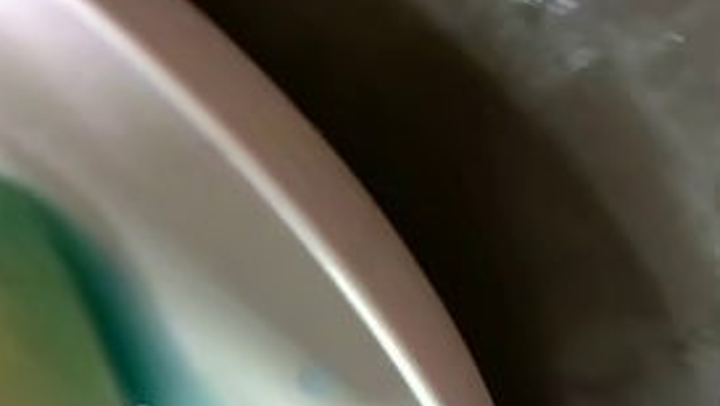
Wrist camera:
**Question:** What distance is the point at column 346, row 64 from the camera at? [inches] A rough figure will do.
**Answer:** 3

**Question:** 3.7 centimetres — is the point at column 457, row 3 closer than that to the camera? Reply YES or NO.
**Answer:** NO

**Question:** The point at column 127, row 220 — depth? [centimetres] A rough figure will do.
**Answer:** 10

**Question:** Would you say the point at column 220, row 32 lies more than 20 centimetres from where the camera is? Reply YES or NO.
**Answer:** NO

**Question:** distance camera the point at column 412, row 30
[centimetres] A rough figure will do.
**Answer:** 7

